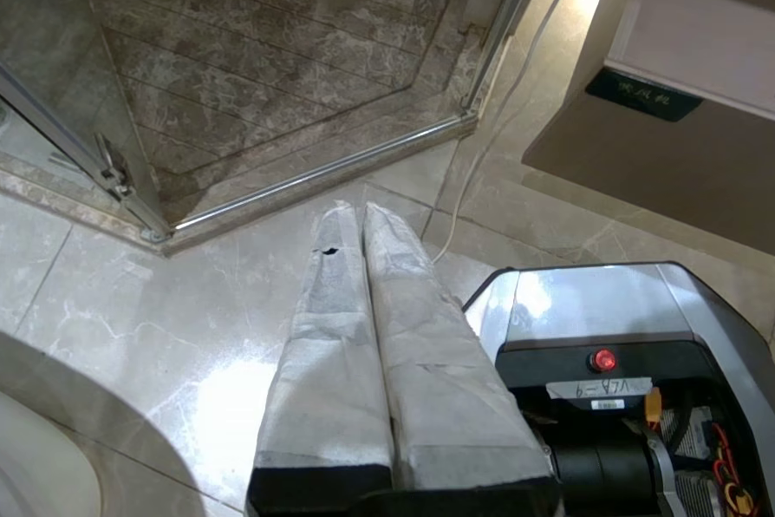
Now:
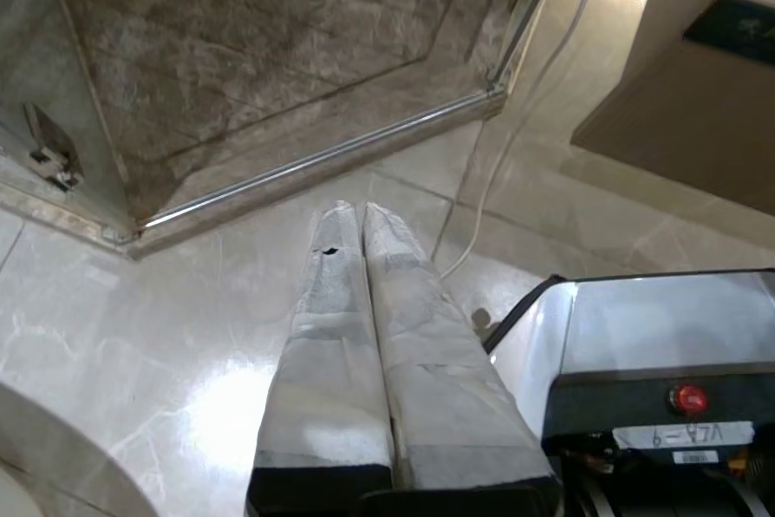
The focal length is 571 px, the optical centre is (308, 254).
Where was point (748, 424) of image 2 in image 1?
[648, 379]
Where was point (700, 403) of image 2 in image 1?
[611, 363]
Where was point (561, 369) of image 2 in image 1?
[507, 337]
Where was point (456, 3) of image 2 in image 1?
[436, 40]
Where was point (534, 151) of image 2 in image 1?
[501, 166]
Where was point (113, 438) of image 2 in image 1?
[149, 404]
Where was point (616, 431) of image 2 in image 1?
[549, 385]
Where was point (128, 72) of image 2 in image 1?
[160, 98]
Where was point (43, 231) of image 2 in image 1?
[89, 232]
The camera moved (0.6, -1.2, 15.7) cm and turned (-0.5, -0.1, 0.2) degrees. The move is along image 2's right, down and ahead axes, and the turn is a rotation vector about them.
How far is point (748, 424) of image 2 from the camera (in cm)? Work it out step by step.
Same point in image 1: (648, 379)
Lens distortion: small
With the camera's turn undone = (648, 379) rotated by (0.5, 0.1, -0.2) degrees = (649, 373)
Shift in x = 649 - 748 = -99 px
Pixels from centre = 649 - 308 = 341 px
Depth = (focal length · move right - pixels from centre · move ahead) / shift = (571 · 0.6 - 341 · 15.7) / (-99) = (342.6 - 5353.7) / (-99) = -5011.1 / (-99) = 50.6 cm
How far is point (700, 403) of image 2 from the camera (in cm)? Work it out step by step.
Same point in image 1: (611, 363)
Lens distortion: small
With the camera's turn undone = (611, 363) rotated by (0.5, 0.1, -0.2) degrees = (612, 357)
Shift in x = 612 - 700 = -88 px
Pixels from centre = 612 - 308 = 304 px
Depth = (focal length · move right - pixels from centre · move ahead) / shift = (571 · 0.6 - 304 · 15.7) / (-88) = (342.6 - 4772.8) / (-88) = -4430.2 / (-88) = 50.3 cm
